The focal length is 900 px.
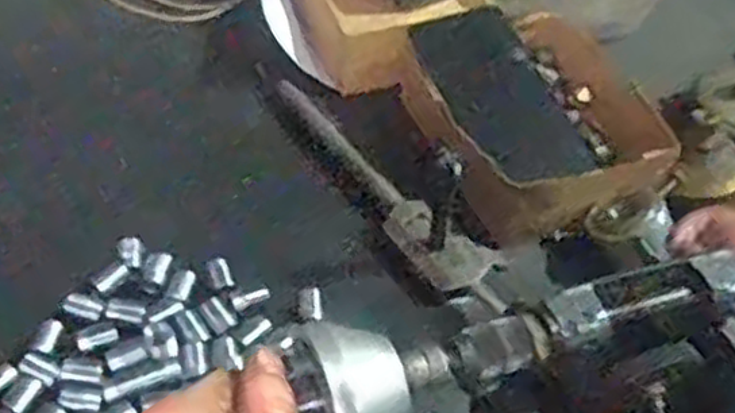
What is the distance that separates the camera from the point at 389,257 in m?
0.583

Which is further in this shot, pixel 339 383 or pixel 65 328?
pixel 65 328

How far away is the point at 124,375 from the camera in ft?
1.616

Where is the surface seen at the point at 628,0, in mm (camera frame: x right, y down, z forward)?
(201, -160, 736)

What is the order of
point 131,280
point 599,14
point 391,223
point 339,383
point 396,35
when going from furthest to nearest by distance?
point 599,14
point 396,35
point 391,223
point 131,280
point 339,383

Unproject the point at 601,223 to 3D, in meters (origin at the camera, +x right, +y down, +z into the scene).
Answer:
(0.146, 0.011, 0.588)

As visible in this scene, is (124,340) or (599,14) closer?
(124,340)

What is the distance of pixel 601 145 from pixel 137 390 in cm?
36.9

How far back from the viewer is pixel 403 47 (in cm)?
66.3

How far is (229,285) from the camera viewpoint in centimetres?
54.4

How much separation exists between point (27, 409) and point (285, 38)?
0.343 m

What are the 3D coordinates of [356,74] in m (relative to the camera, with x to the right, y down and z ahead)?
(-0.010, -0.098, 0.680)

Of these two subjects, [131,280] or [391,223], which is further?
[391,223]

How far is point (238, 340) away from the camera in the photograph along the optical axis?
0.512 meters

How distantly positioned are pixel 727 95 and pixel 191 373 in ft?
1.446

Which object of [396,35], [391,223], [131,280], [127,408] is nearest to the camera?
[127,408]

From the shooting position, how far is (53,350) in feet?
1.638

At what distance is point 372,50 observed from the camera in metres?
0.668

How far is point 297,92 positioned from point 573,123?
7.95 inches

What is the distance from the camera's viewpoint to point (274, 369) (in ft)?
1.025

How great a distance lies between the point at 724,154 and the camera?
2.047 feet

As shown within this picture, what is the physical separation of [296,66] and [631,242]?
26.8cm

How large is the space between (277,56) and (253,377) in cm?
40.7
